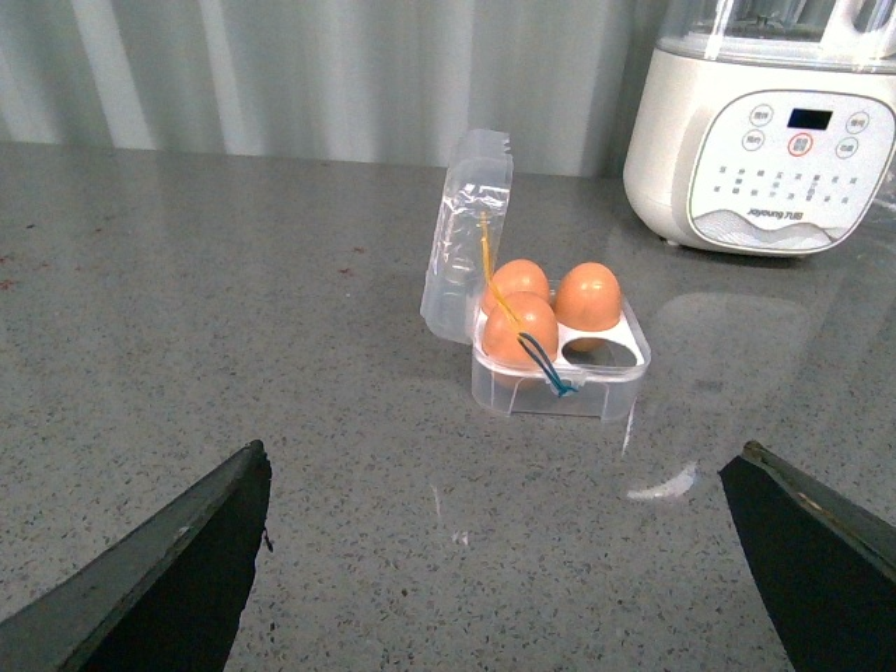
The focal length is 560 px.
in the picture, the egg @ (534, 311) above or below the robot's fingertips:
Above.
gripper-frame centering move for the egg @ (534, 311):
Right 1.5 inches / down 2.7 inches.
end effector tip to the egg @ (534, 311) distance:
8.4 inches.
